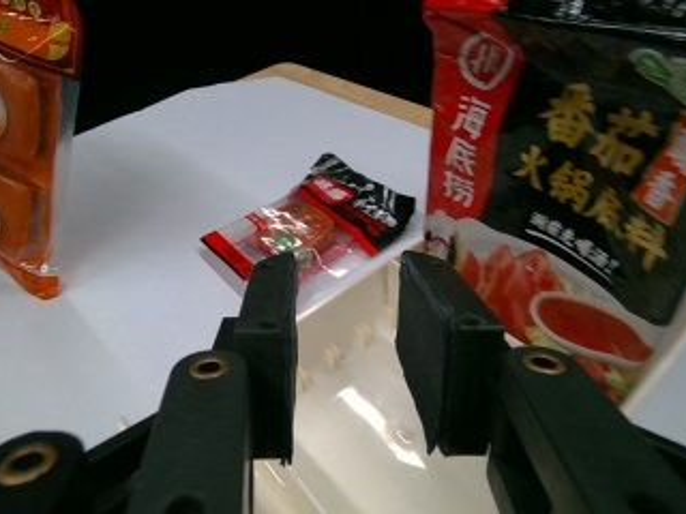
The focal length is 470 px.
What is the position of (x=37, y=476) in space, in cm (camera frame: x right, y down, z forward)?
(-3.5, 2.5, 5.0)

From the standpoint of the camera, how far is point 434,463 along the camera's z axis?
24.2cm

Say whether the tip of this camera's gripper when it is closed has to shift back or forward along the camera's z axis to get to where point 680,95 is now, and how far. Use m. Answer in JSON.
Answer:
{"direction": "forward", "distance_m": 0.030}

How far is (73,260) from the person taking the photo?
37.8 cm

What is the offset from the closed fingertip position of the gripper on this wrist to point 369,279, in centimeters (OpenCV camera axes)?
(1.5, 0.7, 16.5)

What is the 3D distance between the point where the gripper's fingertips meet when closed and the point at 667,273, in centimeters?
11.8

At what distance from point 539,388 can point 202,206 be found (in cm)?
40.0

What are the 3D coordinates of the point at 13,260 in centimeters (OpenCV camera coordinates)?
(-24.4, 0.2, 32.7)

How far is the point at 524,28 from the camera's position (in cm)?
17.6

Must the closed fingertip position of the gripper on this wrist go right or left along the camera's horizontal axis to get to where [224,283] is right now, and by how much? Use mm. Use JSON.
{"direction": "left", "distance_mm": 92}

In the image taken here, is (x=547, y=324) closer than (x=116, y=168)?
Yes

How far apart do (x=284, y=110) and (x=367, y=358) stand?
38.4 cm

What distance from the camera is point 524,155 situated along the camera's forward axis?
211 millimetres

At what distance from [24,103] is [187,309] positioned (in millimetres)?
168

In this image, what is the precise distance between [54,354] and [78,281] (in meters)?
0.072

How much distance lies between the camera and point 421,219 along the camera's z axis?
0.400 meters

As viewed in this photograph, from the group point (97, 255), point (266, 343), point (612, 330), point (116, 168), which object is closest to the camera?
point (266, 343)

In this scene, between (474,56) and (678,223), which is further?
(474,56)

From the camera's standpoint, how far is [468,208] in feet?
0.823

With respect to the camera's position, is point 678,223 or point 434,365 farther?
point 678,223

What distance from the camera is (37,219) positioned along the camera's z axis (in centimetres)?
30.9

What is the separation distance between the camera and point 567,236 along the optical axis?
0.655ft

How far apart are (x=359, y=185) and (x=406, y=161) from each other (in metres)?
0.076

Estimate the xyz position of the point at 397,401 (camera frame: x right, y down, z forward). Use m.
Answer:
(0.031, 0.083, 0.269)

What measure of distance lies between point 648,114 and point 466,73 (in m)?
0.086

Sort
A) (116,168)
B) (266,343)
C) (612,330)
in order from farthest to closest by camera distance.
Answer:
1. (116,168)
2. (612,330)
3. (266,343)

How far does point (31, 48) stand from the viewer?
263 millimetres
